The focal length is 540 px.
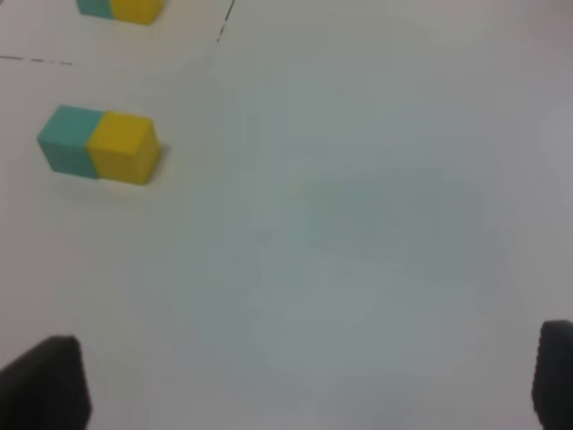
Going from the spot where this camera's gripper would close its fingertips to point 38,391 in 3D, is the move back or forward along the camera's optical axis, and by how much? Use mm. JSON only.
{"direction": "back", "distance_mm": 20}

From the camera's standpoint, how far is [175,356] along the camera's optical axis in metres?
0.364

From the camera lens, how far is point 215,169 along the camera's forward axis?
46.5cm

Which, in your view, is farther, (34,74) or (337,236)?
(34,74)

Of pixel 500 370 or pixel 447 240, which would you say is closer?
pixel 500 370

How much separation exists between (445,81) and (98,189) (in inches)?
13.42

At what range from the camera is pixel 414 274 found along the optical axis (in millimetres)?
401

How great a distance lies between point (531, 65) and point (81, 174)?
442mm

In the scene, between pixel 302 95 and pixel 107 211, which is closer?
pixel 107 211

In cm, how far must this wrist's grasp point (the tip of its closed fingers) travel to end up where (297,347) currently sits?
25.4

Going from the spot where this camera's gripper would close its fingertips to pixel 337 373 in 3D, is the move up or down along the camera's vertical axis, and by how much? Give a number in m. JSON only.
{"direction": "down", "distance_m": 0.071}

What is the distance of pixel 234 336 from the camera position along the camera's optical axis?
0.372 meters

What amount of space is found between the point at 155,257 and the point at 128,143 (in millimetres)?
92

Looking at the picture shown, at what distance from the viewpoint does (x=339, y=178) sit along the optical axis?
1.504ft

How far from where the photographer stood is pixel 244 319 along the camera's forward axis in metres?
0.380

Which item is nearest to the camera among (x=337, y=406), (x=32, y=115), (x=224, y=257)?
(x=337, y=406)

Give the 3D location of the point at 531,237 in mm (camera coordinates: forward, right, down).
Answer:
(420, 190, 15)

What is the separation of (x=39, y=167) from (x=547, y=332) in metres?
0.448

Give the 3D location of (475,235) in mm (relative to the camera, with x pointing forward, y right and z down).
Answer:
(422, 149, 13)

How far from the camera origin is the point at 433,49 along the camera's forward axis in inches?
22.14

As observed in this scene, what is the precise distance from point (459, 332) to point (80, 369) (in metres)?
0.308

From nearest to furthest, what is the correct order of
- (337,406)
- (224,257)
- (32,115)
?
(337,406) < (224,257) < (32,115)

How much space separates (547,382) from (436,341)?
26.4cm

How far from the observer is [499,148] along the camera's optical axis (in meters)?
0.477

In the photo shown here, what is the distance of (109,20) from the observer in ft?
1.940

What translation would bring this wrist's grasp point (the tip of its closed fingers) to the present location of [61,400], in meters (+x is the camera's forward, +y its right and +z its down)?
(-0.012, -0.049, 0.005)

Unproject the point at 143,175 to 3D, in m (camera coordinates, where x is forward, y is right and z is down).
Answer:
(0.447, -0.116, -0.036)
